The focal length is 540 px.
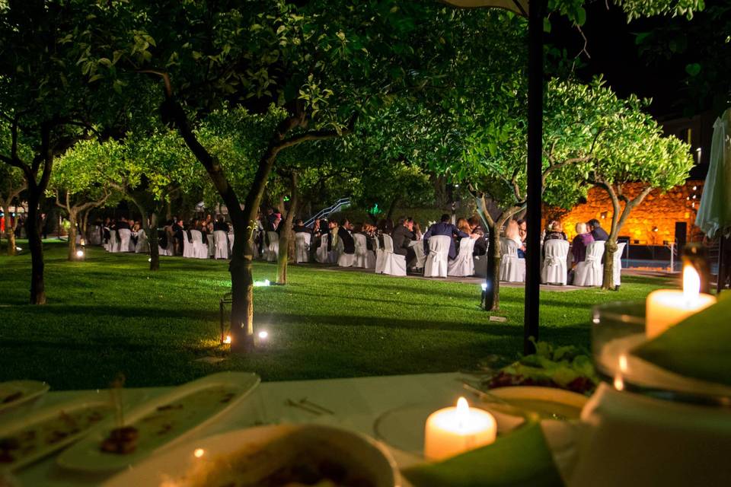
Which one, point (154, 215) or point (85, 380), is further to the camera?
point (154, 215)

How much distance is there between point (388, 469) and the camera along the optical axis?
623mm

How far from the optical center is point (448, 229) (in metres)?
14.2

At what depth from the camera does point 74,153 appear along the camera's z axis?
18.3 m

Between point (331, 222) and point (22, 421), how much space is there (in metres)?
17.7

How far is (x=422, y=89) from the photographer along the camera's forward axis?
230 inches

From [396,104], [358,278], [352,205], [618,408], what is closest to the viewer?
[618,408]

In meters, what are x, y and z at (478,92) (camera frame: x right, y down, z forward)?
(1.24, -1.65, 5.87)

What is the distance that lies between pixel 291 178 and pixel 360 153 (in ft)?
6.28

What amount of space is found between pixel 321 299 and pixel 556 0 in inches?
289

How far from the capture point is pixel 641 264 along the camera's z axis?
20.8 meters

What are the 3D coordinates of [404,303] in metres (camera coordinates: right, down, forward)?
(0.71, 1.10, 9.74)

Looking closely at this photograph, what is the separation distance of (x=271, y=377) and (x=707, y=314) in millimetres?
4869

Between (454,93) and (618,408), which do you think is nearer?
(618,408)

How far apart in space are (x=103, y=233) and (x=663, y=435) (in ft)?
106

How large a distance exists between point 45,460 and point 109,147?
1865 centimetres

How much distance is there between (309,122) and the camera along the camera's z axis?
745 cm

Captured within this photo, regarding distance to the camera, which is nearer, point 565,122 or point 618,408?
point 618,408

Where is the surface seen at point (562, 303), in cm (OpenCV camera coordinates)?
(373, 113, 1016)

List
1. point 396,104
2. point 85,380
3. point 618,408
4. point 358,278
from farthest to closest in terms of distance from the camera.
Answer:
1. point 358,278
2. point 396,104
3. point 85,380
4. point 618,408

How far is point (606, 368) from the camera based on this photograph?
571mm

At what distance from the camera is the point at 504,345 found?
656 centimetres

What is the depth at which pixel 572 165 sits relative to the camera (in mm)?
12227
